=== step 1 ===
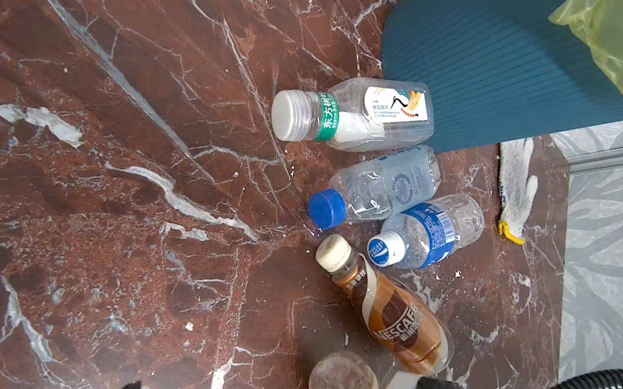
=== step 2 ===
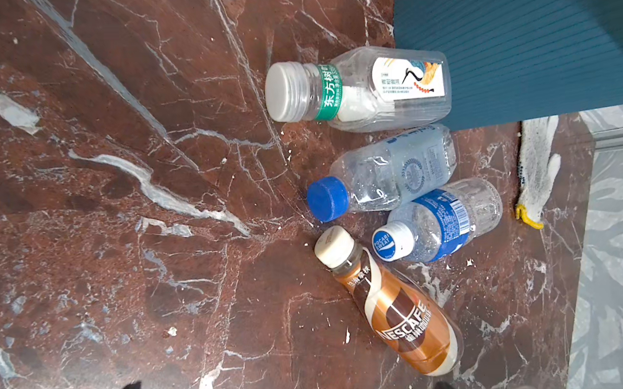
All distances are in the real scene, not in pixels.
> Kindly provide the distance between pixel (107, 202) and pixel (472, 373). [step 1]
19.9 inches.
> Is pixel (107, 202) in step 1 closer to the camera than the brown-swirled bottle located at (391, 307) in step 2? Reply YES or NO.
YES.
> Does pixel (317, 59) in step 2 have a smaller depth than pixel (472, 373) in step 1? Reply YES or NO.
YES.
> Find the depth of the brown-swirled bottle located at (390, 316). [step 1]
11.8 inches.
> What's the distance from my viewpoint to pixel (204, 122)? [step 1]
10.3 inches.
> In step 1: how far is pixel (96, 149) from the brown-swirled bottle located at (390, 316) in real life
10.7 inches.
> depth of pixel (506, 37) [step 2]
11.5 inches.
